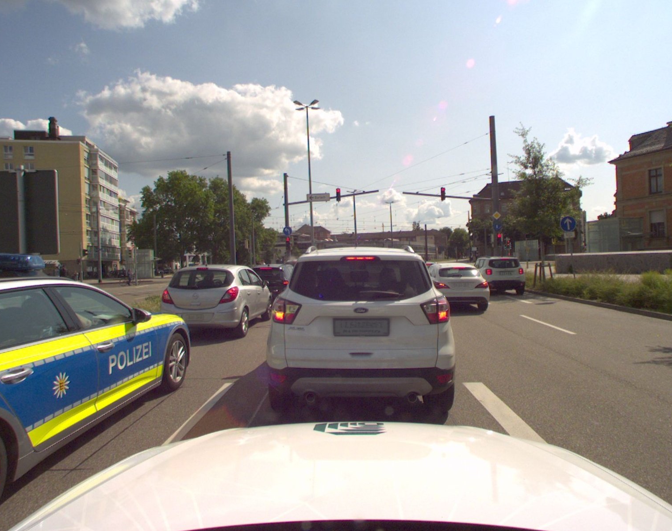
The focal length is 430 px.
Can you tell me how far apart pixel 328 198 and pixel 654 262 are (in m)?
20.2

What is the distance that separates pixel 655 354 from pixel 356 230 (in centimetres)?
7016

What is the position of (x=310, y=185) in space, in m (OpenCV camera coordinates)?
(-2.10, -6.54, 35.33)

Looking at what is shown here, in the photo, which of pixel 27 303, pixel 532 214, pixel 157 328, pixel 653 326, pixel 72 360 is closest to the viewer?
pixel 72 360

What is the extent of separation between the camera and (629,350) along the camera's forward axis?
6906 mm

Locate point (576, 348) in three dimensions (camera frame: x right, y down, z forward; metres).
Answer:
(4.02, 1.37, 7.12)

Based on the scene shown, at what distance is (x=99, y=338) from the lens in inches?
145

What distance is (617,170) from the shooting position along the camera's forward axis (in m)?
44.7

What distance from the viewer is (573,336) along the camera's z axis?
826 centimetres

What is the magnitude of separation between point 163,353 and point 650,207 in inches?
1978

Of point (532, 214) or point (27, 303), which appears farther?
point (532, 214)

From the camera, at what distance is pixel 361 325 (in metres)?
3.82

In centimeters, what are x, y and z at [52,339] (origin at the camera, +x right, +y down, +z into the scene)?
(-205, 53, 315)

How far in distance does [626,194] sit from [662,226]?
4757 millimetres

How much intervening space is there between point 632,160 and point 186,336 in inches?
2006

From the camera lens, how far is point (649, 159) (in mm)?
41885

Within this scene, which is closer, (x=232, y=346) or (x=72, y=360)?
(x=72, y=360)

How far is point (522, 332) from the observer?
29.5 ft

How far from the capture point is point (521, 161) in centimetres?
1980

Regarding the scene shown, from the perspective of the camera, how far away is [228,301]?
849 centimetres

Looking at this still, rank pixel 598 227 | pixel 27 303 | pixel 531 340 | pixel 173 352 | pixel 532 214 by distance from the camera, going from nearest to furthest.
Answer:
pixel 27 303, pixel 173 352, pixel 531 340, pixel 532 214, pixel 598 227

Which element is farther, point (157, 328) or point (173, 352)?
point (173, 352)

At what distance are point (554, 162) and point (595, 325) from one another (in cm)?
1182
